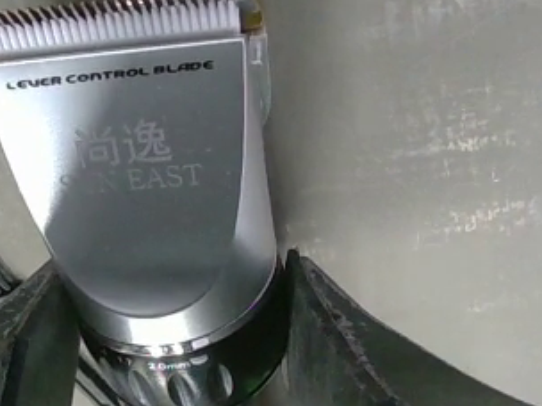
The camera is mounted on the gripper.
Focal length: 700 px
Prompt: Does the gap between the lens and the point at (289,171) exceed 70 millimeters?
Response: yes

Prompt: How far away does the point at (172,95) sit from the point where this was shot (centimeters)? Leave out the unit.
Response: 10.0

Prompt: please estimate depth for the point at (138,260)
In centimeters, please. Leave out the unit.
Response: 11.4

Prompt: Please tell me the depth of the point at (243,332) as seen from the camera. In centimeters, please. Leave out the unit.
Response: 12.7

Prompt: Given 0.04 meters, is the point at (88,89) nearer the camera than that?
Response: no

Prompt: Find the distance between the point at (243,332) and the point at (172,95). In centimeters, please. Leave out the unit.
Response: 4.8

